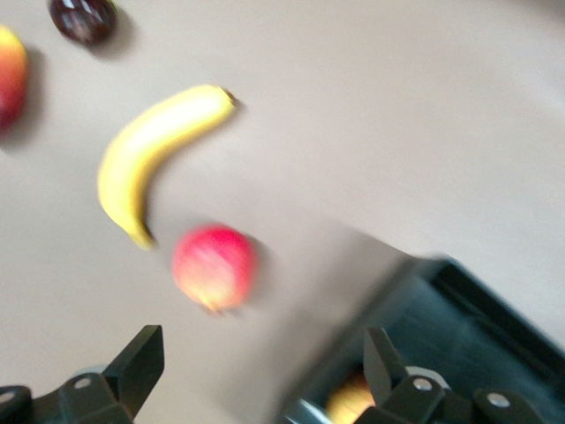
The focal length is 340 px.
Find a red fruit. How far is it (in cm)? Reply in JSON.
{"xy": [214, 268], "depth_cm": 30.5}
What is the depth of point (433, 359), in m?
0.355
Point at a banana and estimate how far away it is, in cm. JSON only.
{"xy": [150, 154], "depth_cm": 35.0}
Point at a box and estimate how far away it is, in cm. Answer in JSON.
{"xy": [467, 326], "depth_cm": 35.2}
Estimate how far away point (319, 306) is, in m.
0.367
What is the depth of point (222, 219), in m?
0.376
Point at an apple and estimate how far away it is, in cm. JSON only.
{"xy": [354, 402], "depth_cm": 30.3}
